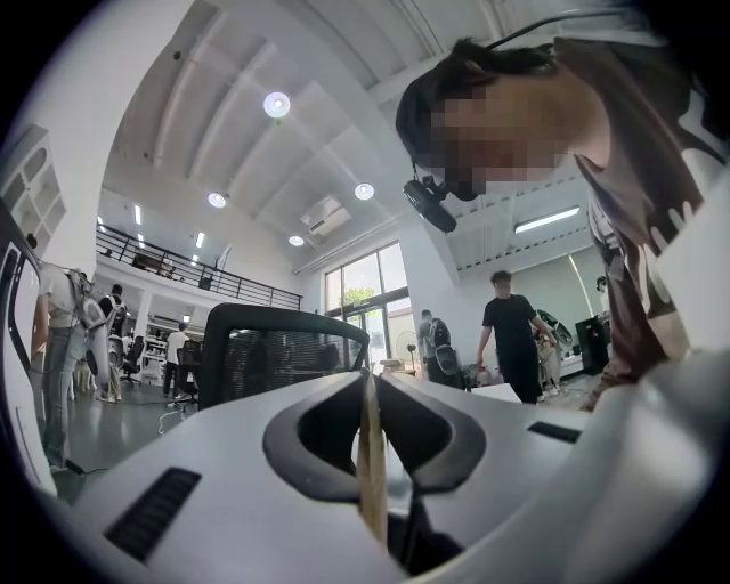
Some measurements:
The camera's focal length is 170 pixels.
**The spot at pixel (317,213) or the spot at pixel (283,346): which one is farther away from the camera? Tell me briefly.**
I'd go with the spot at pixel (317,213).

**Is the spot at pixel (475,226) nearer to the point the photo was taken from than the spot at pixel (238,152)? Answer yes or no.**
yes

**Give the depth of the spot at pixel (479,270) relative to the camera. Use feet. Tell me briefly.**
Maybe 12.2 ft.

**The spot at pixel (462,288) or the spot at pixel (446,355): which one is farther away from the camera? Tell me briefly.**
The spot at pixel (462,288) is the farther one.

